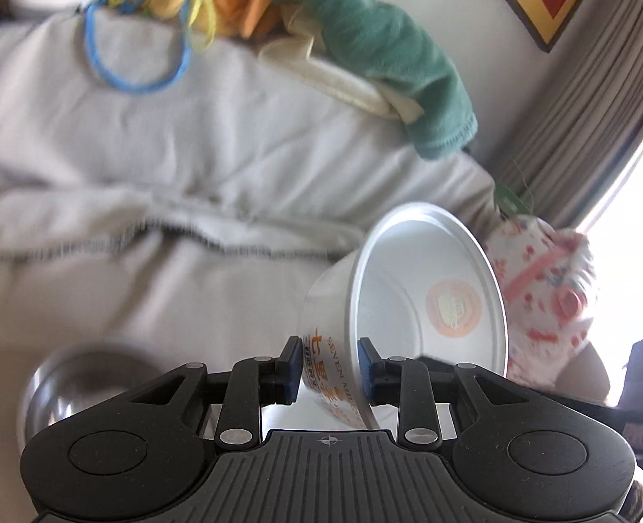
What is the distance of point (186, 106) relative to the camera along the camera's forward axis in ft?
1.205

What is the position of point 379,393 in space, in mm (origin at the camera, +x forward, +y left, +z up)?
(98, -19, -45)

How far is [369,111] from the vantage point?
1.616 feet

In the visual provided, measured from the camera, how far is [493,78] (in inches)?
30.65

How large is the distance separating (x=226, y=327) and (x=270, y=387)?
0.290 m

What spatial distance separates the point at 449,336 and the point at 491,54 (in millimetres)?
986

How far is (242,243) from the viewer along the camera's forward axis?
474mm

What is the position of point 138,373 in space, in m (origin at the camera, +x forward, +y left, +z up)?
(0.238, 0.168, -0.101)

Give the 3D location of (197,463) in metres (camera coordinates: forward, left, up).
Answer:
(0.050, 0.025, -0.040)

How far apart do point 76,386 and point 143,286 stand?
156mm

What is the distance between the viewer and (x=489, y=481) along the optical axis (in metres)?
0.042

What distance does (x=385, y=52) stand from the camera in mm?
367

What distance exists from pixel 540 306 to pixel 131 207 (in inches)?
31.66

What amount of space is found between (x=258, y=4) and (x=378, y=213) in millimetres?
465

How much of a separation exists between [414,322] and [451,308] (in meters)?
0.024

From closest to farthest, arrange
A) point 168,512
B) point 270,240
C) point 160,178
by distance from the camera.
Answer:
point 168,512
point 160,178
point 270,240

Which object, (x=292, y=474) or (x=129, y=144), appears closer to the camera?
(x=292, y=474)

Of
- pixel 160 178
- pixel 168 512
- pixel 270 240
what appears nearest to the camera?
pixel 168 512

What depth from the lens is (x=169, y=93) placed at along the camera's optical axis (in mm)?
346

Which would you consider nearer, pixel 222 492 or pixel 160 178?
pixel 222 492

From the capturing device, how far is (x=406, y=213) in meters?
0.152

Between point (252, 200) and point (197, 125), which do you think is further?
point (252, 200)

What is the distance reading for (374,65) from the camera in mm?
389
